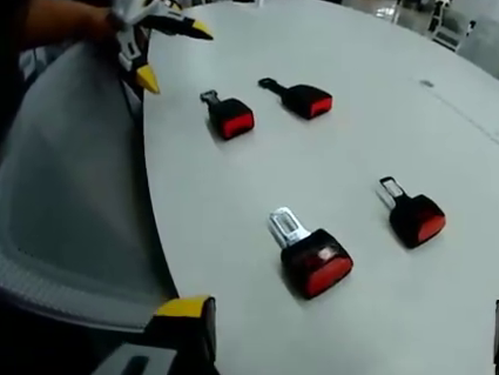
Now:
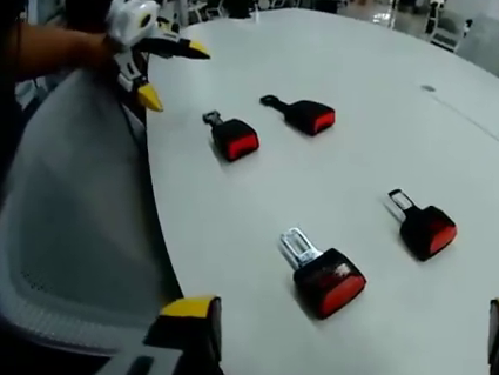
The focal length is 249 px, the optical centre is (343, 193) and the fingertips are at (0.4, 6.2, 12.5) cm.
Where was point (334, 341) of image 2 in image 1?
[320, 324]
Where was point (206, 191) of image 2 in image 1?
[199, 168]
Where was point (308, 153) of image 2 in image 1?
[303, 136]
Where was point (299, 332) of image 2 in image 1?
[285, 312]
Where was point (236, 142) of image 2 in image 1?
[232, 121]
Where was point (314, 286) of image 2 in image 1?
[300, 266]
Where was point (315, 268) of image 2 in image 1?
[302, 248]
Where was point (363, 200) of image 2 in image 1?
[354, 186]
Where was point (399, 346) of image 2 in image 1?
[385, 332]
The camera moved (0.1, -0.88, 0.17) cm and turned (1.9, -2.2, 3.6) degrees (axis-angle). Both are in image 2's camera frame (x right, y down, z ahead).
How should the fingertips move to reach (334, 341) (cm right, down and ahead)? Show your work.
Match in image 1: (320, 324)
Lens distortion: too large to triangulate
Depth ≈ 17.9 cm
Right of the camera ≈ -0.8 cm
Down from the camera ≈ 12.2 cm
Offset = (right, down, depth) - fingertips = (-0.8, 12.2, 17.9) - (0.4, 6.2, 12.5) = (-1.2, 6.0, 5.4) cm
Would closing now pinch that exact spot? no
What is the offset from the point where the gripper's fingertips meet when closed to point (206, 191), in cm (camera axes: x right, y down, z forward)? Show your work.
Match in image 1: (199, 168)
Lens distortion: too large to triangulate
Depth ≈ 26.6 cm
Right of the camera ≈ -16.4 cm
Down from the camera ≈ -0.3 cm
Offset = (right, down, depth) - fingertips = (-16.4, -0.3, 26.6) - (0.4, 6.2, 12.5) = (-16.8, -6.5, 14.1) cm
Would closing now pinch that exact spot? no
